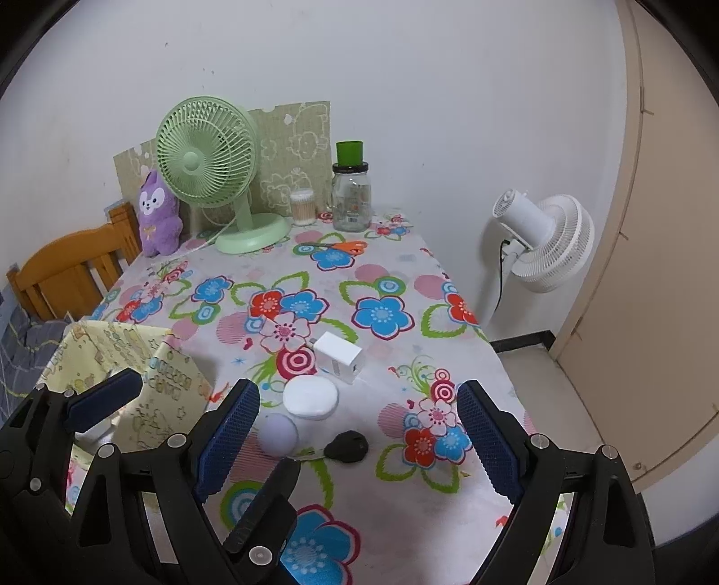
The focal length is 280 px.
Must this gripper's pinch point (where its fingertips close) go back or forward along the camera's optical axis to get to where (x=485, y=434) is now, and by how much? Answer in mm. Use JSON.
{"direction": "back", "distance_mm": 46}

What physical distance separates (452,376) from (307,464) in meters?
0.176

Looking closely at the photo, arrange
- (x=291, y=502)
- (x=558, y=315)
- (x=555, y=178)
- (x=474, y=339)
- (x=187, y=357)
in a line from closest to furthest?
1. (x=291, y=502)
2. (x=187, y=357)
3. (x=474, y=339)
4. (x=555, y=178)
5. (x=558, y=315)

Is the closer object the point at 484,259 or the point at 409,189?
the point at 409,189

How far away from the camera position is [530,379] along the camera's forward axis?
3.573 ft

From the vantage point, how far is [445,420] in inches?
9.61

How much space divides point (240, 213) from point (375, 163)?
0.337 m

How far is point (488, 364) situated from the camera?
0.967 feet

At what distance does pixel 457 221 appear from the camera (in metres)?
0.730

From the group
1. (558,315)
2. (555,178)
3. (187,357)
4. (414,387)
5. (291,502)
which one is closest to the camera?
(291,502)

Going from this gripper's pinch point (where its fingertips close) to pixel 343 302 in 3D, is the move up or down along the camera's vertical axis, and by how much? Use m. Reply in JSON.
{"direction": "up", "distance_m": 0.044}

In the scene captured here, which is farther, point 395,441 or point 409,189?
point 409,189

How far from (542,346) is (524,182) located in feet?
3.090

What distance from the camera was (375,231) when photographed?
56.8 centimetres

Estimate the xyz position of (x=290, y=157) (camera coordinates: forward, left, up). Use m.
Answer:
(0.570, 0.156, 0.354)

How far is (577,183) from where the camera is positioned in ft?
2.149

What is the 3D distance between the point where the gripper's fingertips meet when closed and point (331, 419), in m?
0.144

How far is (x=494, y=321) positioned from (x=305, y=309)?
3.135ft

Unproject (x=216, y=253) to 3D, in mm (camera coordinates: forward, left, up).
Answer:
(529, 299, 117)

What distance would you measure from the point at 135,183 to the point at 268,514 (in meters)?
0.817

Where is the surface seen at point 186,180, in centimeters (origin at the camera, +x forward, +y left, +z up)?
(37.8, 29.7, 22.3)

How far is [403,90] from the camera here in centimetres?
48.9

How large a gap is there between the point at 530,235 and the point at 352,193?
44.5 cm

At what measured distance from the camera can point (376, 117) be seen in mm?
531

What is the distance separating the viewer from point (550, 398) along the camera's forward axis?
99.9cm

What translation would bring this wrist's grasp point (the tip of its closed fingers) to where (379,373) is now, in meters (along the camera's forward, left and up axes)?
(0.164, -0.023, -0.034)

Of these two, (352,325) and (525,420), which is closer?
(525,420)
